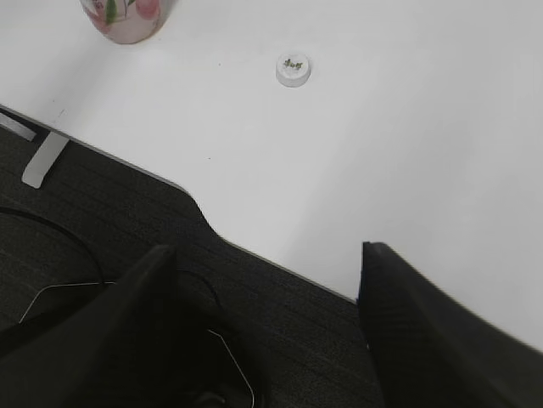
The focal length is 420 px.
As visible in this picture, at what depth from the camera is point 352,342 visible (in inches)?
38.86

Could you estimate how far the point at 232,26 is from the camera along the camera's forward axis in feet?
1.295

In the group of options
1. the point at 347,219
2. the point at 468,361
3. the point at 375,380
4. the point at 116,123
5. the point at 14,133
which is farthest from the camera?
the point at 14,133

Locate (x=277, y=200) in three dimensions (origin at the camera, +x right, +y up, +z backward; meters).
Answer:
(0.003, -0.009, -0.338)

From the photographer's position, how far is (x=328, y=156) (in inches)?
13.66

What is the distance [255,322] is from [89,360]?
99.1cm

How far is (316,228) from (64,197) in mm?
1015

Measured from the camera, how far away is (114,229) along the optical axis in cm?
110.6

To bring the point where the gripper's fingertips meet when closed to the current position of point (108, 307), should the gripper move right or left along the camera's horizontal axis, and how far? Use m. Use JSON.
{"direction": "left", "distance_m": 0.032}

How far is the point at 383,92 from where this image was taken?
36.3 centimetres

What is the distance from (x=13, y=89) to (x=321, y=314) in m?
0.818

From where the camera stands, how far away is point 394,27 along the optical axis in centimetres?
38.4

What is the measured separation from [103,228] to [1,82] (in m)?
0.775

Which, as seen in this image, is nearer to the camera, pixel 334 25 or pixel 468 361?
pixel 468 361

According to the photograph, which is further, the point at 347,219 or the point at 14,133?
the point at 14,133

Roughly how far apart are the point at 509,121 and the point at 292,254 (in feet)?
0.694

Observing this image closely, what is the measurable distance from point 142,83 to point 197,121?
6.6 centimetres

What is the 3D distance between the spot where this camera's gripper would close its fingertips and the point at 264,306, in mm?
939

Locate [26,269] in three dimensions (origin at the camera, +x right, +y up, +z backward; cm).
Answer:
(-63.5, -20.8, -108.0)

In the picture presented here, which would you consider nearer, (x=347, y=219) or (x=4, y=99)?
(x=347, y=219)

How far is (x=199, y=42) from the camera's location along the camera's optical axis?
15.38 inches

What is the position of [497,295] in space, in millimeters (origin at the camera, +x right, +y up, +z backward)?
(162, -77, -304)

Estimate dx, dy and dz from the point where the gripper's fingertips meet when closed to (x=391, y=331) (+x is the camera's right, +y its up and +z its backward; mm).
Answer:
(28, -7, 26)

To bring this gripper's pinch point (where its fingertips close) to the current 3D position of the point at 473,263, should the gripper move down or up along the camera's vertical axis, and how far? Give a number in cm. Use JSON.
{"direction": "down", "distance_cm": 3.0}

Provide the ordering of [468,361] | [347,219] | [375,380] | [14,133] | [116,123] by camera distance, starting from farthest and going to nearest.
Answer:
[14,133]
[375,380]
[116,123]
[347,219]
[468,361]

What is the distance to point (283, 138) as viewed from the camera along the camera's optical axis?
0.355 metres

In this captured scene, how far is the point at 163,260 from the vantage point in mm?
106
